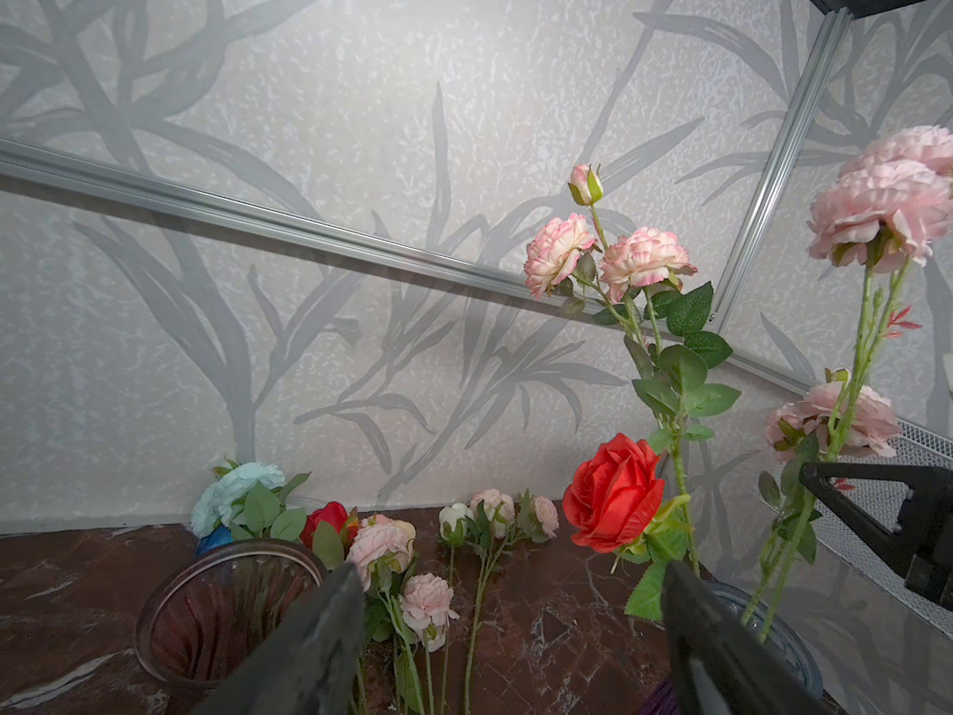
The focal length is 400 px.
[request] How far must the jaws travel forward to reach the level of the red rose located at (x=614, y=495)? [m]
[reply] 0.135 m
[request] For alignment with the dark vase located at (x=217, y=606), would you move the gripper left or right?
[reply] left
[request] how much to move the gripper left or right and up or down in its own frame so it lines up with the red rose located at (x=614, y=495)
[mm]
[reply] 70 mm right; 106 mm down
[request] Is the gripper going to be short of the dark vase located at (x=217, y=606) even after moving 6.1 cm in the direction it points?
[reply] yep
